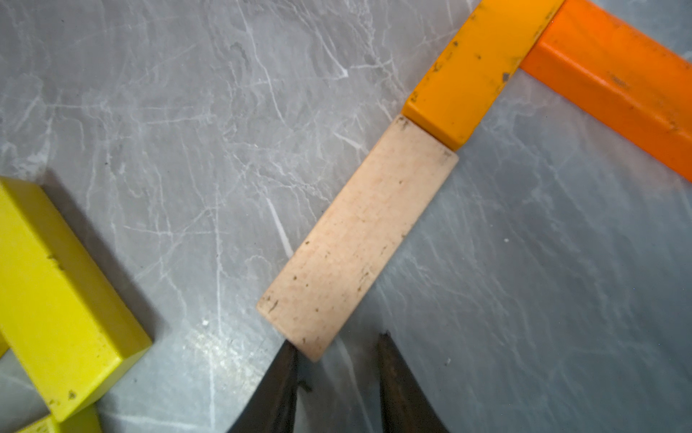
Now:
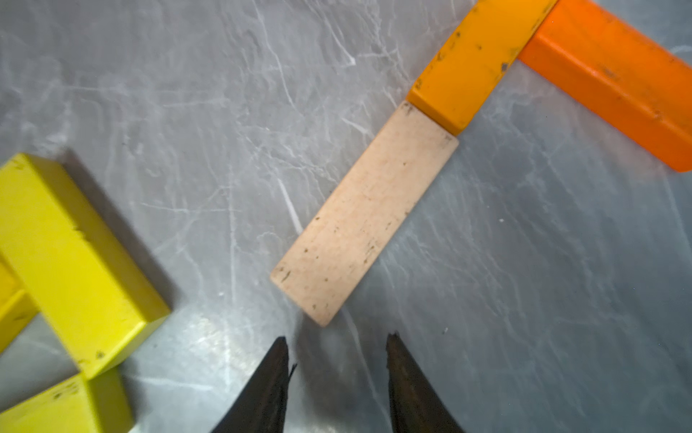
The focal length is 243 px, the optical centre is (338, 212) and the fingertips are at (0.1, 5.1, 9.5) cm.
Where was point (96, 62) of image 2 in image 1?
[79, 79]
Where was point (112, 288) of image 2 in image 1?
[85, 320]
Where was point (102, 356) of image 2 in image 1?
[74, 396]
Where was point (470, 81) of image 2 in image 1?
[469, 92]
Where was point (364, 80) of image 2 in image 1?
[358, 93]
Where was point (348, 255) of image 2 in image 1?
[340, 282]
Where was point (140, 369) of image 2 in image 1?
[119, 406]
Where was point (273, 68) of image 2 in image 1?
[262, 82]
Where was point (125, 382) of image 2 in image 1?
[102, 420]
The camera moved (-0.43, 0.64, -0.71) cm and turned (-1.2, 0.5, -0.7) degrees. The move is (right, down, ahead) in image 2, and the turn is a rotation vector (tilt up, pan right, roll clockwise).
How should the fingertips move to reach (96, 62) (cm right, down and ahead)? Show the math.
Match in image 1: (79, 79)
Lens distortion: small
Corrected for the turn = (79, 79) rotated by (1.2, -0.5, 0.7) degrees = (73, 68)
Parallax in x = 73 - 96 = -23 px
Pixels from centre = 73 - 338 = -265 px
Depth = (focal length * move right - pixels from centre * move ahead) / parallax = (243 * (-0.43) - (-265) * (-0.71)) / (-23) = (-104.49 - 188.15) / (-23) = -292.64 / (-23) = 12.7 cm
Right of the camera ~ -12.7 cm
Down from the camera ~ -7.3 cm
Offset = (right, down, depth) - fingertips = (-12.7, -7.3, 12.7) - (0.1, 5.1, 9.5) = (-12.8, -12.4, 3.2) cm
Between the fingers? no
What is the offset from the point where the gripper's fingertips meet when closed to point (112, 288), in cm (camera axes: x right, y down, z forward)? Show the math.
Match in image 1: (85, 320)
Lens distortion: small
Corrected for the turn = (85, 320) rotated by (1.2, -0.5, 0.7) degrees = (82, 312)
Parallax in x = 82 - 112 = -30 px
Pixels from centre = 82 - 338 = -256 px
Depth = (focal length * move right - pixels from centre * move ahead) / parallax = (243 * (-0.43) - (-256) * (-0.71)) / (-30) = (-104.49 - 181.76) / (-30) = -286.25 / (-30) = 9.5 cm
Right of the camera ~ -8.9 cm
Down from the camera ~ 2.8 cm
Offset = (right, down, depth) - fingertips = (-8.9, 2.8, 9.5) - (0.1, 5.1, 9.5) = (-9.0, -2.3, 0.0) cm
Between the fingers? no
